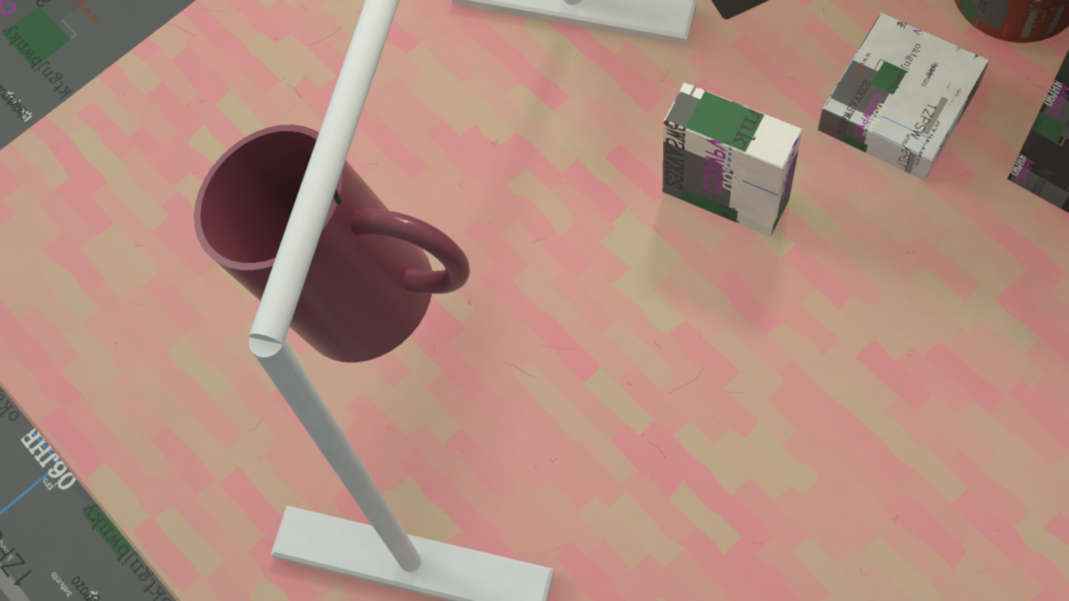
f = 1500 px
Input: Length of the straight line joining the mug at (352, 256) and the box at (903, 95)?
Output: 18.0 in.
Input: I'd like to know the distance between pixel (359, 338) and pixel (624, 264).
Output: 12.5 in.
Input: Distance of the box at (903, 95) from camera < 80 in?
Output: Yes.
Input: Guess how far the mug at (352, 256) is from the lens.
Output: 23.5 in.
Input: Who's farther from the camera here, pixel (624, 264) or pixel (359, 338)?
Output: Pixel (624, 264).
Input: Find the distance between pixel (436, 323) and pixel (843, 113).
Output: 11.1 in.
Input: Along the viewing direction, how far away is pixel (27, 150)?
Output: 38.8 in.
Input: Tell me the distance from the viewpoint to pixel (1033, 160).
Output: 35.1 in.
